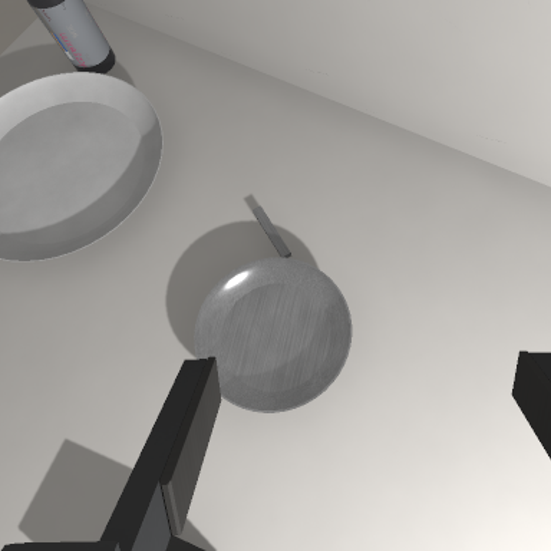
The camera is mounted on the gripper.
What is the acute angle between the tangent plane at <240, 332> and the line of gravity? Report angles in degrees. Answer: 90
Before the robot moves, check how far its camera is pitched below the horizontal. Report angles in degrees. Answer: 67
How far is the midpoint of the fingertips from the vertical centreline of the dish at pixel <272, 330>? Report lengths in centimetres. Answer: 10.8
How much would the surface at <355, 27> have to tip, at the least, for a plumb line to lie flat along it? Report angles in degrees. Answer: 0
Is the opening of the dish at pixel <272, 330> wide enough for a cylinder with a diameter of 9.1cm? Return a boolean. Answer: true
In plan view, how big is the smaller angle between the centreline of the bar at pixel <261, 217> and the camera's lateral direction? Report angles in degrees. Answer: 61
